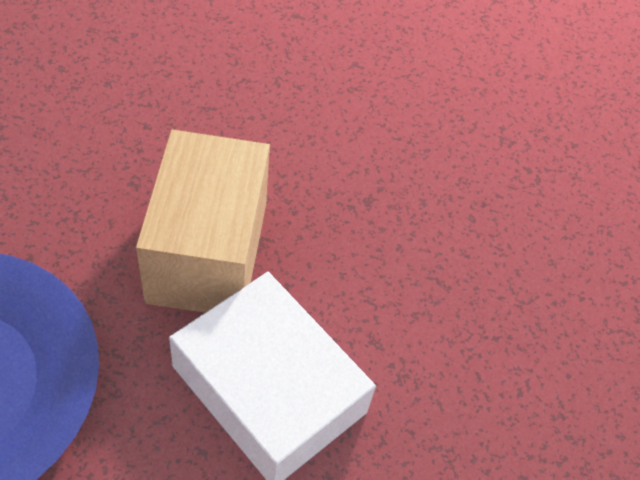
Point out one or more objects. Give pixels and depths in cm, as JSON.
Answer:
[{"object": "box", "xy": [271, 377], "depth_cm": 42.8}]

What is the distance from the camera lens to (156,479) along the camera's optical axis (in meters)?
0.429

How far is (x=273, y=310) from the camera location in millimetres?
450

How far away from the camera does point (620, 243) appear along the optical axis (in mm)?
541

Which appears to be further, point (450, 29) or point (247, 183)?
point (450, 29)

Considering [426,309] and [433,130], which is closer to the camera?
[426,309]

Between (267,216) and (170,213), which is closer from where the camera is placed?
(170,213)

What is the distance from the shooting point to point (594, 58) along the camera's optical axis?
0.639 m

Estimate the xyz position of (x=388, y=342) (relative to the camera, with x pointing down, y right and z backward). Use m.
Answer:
(0.058, 0.039, -0.486)

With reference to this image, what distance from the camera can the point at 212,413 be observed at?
44.9 centimetres

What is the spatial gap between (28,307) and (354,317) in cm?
18.2

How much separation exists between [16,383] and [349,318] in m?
0.185

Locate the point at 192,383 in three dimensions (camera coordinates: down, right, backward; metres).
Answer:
(0.076, -0.067, -0.450)

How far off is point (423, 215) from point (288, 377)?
0.531ft

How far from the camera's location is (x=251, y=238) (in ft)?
1.498

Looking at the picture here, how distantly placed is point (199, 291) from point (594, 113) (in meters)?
0.319

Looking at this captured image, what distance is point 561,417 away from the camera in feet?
1.538

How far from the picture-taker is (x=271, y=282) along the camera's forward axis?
18.11 inches
